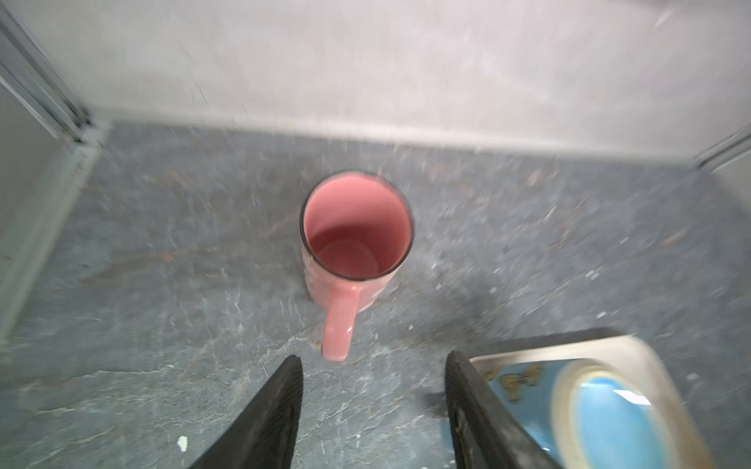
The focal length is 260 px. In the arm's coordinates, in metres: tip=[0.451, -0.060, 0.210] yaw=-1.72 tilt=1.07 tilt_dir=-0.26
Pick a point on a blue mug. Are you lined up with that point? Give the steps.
Blue mug: at (577, 406)
Spot straight below the gripper: (333, 398)
Gap right in the image ≈ 0.145 m
Gap up in the image ≈ -0.010 m
Image right, in the arm's axes = (cos(yaw), sin(yaw)) = (cos(-1.72), sin(-1.72)) = (-0.149, -0.989)
Image up, in the arm's axes = (-sin(yaw), cos(yaw)) = (0.989, -0.149)
Move = gap right * image right + gap up * image up = 0.145 * (-0.149, -0.989) + (-0.010) * (0.989, -0.149) = (-0.031, -0.142) m
Target = tip + move = (0.451, -0.060) + (-0.031, -0.142) = (0.420, -0.202) m
Distance to move = sqrt((-0.031)^2 + (-0.142)^2) = 0.145 m
Lined up (within 0.02 m)? 0.145 >= 0.02, so no
